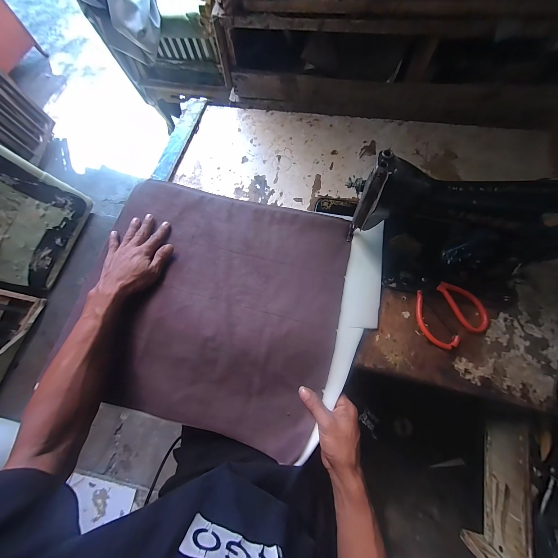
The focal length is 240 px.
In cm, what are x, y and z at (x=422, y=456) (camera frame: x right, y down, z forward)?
(58.4, 72.0, 96.1)

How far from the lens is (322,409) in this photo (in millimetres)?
373

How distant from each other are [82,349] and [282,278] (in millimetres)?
333

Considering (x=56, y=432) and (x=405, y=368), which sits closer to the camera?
(x=56, y=432)

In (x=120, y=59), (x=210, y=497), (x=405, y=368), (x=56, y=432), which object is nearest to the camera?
(x=210, y=497)

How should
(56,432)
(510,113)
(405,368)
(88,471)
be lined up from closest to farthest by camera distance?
(56,432) < (405,368) < (510,113) < (88,471)

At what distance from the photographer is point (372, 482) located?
941mm

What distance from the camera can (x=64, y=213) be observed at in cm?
126.8

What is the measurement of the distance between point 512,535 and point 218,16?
1141 mm

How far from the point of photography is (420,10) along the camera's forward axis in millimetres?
469

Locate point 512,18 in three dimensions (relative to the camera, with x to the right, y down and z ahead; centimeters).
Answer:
(42.5, -47.3, 43.0)

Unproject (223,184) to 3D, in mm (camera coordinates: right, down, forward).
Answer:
(-130, -220, 551)

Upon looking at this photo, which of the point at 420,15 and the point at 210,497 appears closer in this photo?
the point at 210,497

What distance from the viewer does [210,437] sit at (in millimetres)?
474

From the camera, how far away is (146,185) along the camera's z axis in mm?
527

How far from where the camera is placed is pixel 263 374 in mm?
409

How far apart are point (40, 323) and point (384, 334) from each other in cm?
160.8

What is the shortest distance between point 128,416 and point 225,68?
1.348 meters

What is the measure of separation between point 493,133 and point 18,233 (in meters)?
1.806

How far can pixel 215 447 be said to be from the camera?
0.455 m

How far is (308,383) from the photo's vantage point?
0.398 meters

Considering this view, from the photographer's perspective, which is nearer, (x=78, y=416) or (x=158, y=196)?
(x=78, y=416)

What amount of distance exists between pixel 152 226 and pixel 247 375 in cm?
35.9
